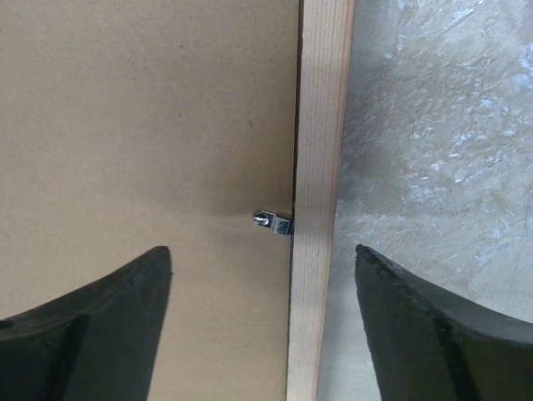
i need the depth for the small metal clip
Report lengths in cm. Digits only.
17.1

